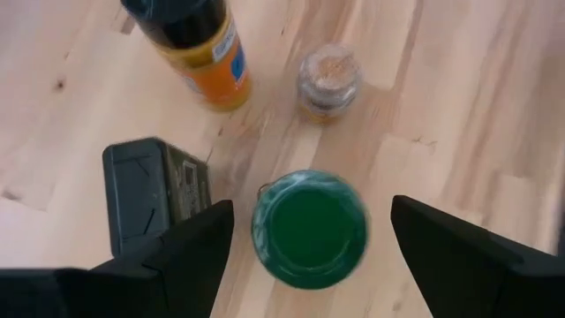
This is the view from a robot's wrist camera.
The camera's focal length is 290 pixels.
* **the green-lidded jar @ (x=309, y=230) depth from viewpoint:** 111 mm
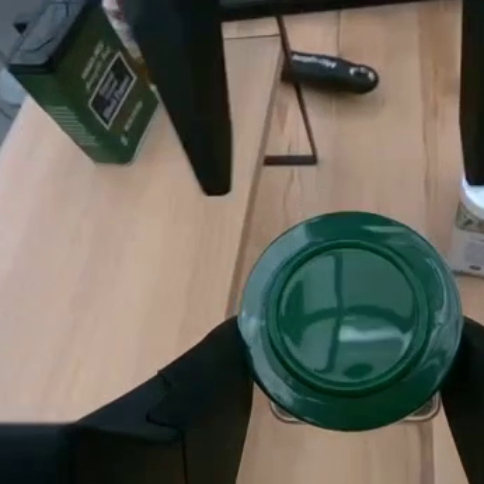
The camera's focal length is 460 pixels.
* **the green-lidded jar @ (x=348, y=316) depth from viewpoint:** 87 mm
